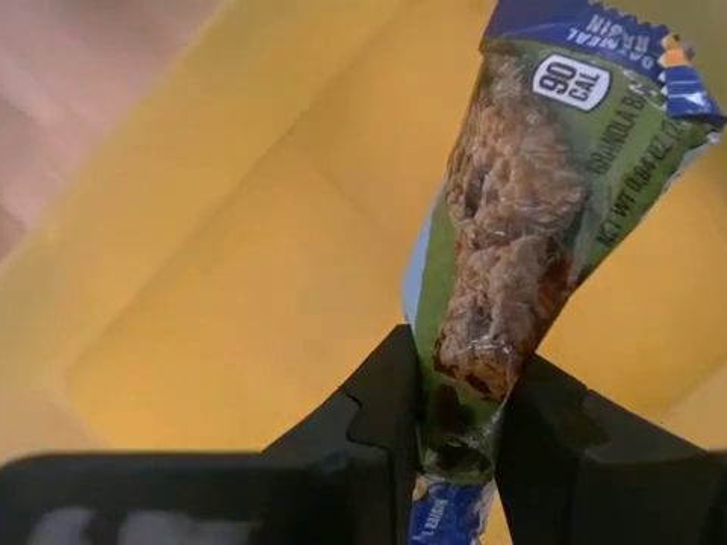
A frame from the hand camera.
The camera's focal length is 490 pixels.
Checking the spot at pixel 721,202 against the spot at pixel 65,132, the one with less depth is the spot at pixel 721,202.
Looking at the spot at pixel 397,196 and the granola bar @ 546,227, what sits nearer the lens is the granola bar @ 546,227.
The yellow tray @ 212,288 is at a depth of 189 millimeters.
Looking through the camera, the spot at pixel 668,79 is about 64 millimeters away.
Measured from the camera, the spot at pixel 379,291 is 181 millimeters away.
